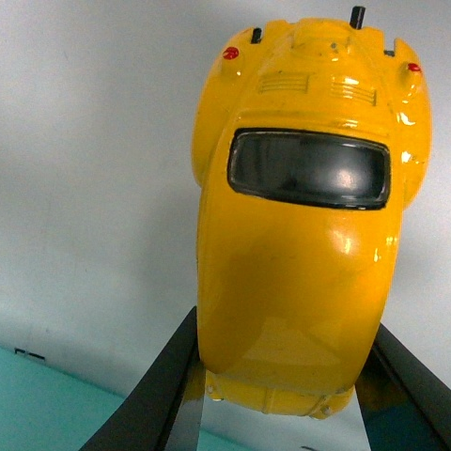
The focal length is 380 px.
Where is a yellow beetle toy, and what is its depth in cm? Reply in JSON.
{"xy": [313, 132], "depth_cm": 6.2}
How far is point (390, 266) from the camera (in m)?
0.066
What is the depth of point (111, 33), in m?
0.134
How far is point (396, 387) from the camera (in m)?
0.069
